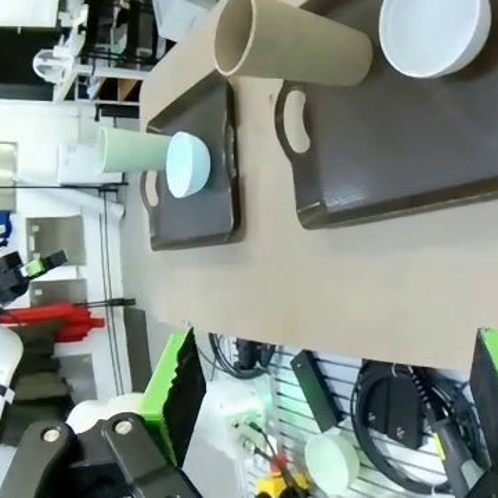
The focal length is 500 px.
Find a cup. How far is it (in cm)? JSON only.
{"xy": [269, 38], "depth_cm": 44.8}
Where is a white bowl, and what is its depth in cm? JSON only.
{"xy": [435, 24], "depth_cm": 46.9}
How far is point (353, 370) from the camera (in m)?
0.82
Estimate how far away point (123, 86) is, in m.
3.43
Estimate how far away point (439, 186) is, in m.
0.48
